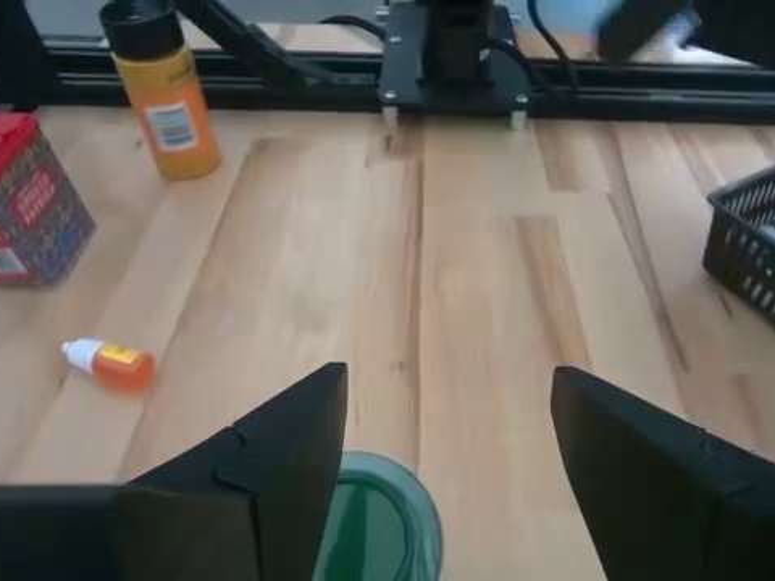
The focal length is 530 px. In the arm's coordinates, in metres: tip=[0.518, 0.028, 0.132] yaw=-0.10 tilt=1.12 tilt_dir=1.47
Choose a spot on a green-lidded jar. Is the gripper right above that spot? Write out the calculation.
Green-lidded jar: at (385, 535)
Spot straight below the gripper: (432, 578)
Offset right in the image: about -0.016 m
Offset up in the image: about -0.019 m (measured parallel to the ground, though from here the point appears above the landing spot)
Image right, in the arm's axes = (cos(yaw), sin(yaw)) = (cos(-0.10), sin(-0.10)) = (0.995, -0.100)
Image up, in the arm's axes = (-sin(yaw), cos(yaw)) = (0.100, 0.995)
Move = offset right * image right + offset up * image up = -0.016 * (0.995, -0.100) + (-0.019) * (0.100, 0.995) = (-0.018, -0.017) m
Goal = tip + move = (0.518, 0.028) + (-0.018, -0.017) = (0.500, 0.011) m
Length of the move = sqrt((-0.018)^2 + (-0.017)^2) = 0.025 m
Lined up (within 0.02 m)? 0.025 >= 0.02, so no
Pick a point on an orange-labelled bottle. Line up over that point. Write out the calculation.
Orange-labelled bottle: at (121, 365)
Spot straight below the gripper: (432, 578)
Offset right in the image: about -0.153 m
Offset up in the image: about 0.088 m
Image right, in the arm's axes = (cos(yaw), sin(yaw)) = (cos(-0.10), sin(-0.10)) = (0.995, -0.100)
Image up, in the arm's axes = (-sin(yaw), cos(yaw)) = (0.100, 0.995)
Move = offset right * image right + offset up * image up = -0.153 * (0.995, -0.100) + 0.088 * (0.100, 0.995) = (-0.143, 0.103) m
Goal = tip + move = (0.518, 0.028) + (-0.143, 0.103) = (0.375, 0.131) m
Length of the move = sqrt((-0.143)^2 + 0.103^2) = 0.176 m
Lined up before moving (within 0.02 m)? 0.176 >= 0.02, so no
